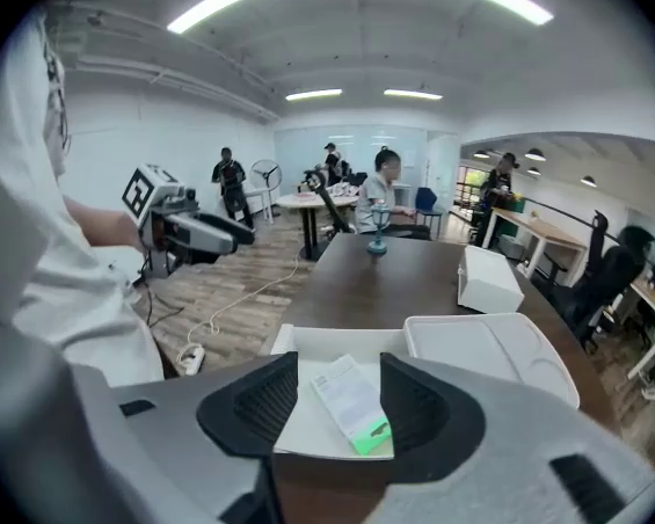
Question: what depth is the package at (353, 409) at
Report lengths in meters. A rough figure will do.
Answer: 0.19

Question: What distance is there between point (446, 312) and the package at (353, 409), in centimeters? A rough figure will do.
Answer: 31

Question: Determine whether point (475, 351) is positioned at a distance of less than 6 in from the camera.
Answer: no

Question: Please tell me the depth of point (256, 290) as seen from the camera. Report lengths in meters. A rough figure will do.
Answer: 1.69

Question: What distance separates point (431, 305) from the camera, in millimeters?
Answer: 376

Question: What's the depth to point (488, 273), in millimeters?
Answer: 347

